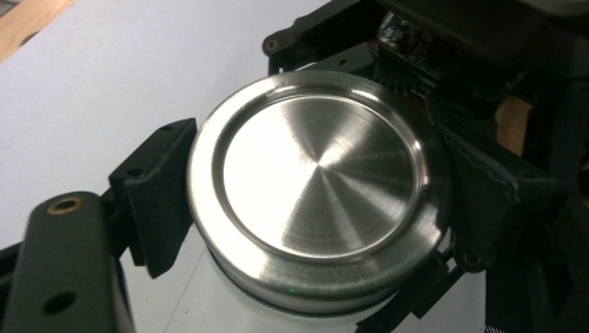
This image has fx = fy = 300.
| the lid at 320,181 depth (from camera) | 0.085m. |
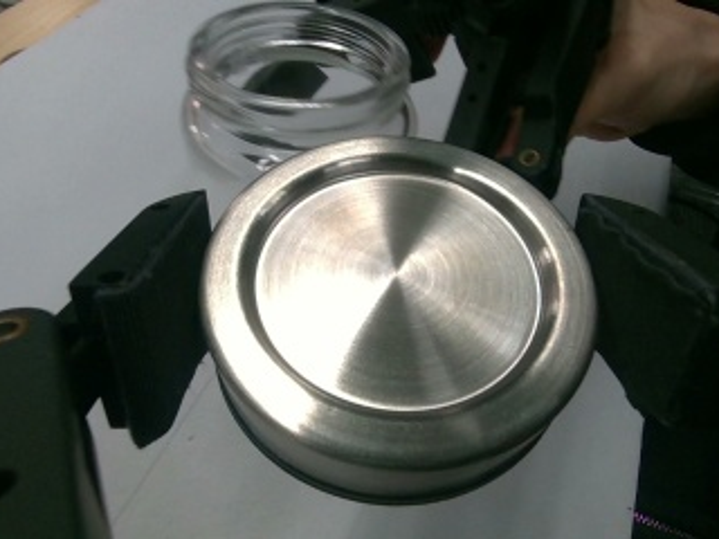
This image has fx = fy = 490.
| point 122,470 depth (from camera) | 0.216m. |
